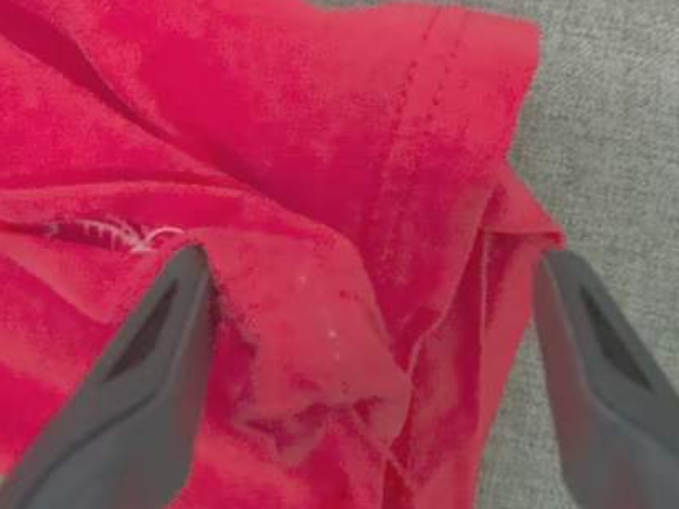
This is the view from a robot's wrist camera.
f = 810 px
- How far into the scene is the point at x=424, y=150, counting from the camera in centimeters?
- ~12.5 centimetres
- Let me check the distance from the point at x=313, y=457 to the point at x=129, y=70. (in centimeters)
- ~7.3 centimetres
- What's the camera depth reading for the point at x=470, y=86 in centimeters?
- ~12.2 centimetres
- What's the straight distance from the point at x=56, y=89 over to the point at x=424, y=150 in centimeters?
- ~6.4 centimetres
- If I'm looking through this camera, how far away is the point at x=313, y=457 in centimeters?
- ~14.5 centimetres
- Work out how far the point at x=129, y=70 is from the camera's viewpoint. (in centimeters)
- ~13.5 centimetres
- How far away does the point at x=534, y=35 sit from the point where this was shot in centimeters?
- ~12.2 centimetres
